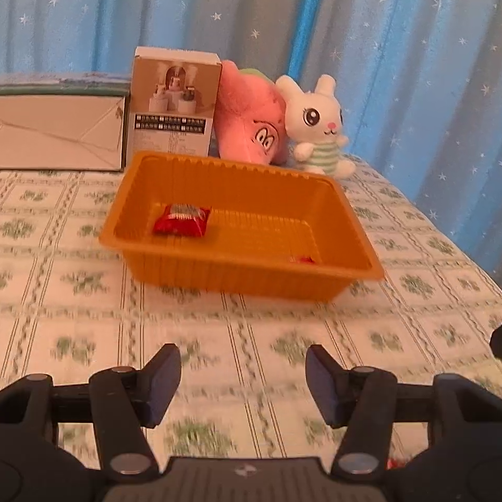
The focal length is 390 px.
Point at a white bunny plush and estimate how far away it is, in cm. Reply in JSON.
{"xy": [318, 126], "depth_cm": 59.5}
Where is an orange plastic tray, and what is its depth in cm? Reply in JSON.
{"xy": [255, 276], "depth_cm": 36.7}
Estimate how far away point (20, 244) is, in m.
0.393
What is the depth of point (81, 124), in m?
0.517
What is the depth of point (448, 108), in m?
0.823
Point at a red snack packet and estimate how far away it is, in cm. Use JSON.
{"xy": [182, 220], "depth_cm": 44.3}
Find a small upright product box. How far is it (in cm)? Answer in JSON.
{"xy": [174, 108], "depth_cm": 55.7}
